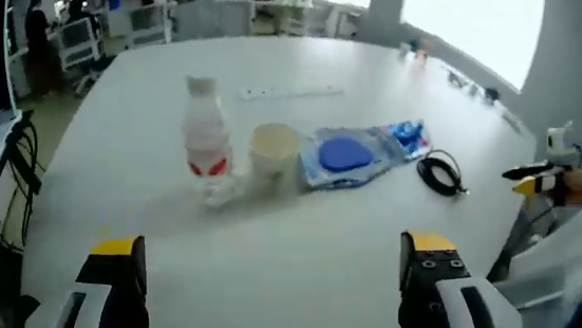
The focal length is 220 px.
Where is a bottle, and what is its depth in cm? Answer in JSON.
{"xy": [207, 138], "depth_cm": 21.8}
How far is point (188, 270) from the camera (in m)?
0.218
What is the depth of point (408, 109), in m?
0.573
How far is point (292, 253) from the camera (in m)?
0.249
